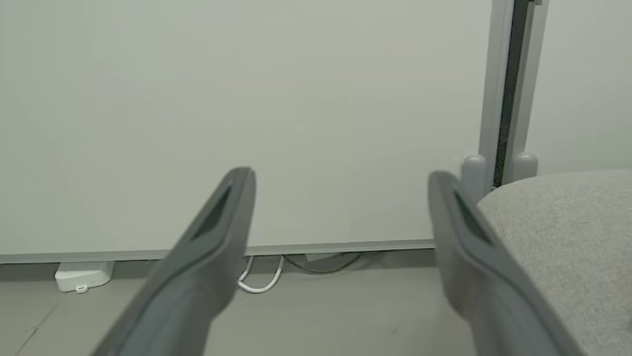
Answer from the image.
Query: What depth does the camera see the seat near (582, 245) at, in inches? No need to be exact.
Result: Somewhere near 12 in.
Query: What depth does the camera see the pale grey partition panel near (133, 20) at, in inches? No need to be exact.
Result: Somewhere near 24 in.
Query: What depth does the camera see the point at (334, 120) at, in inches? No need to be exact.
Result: Somewhere near 26 in.
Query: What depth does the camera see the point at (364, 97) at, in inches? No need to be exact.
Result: Somewhere near 26 in.
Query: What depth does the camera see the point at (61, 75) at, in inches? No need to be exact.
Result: Somewhere near 26 in.
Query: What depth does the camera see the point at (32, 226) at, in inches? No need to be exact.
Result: Somewhere near 32 in.
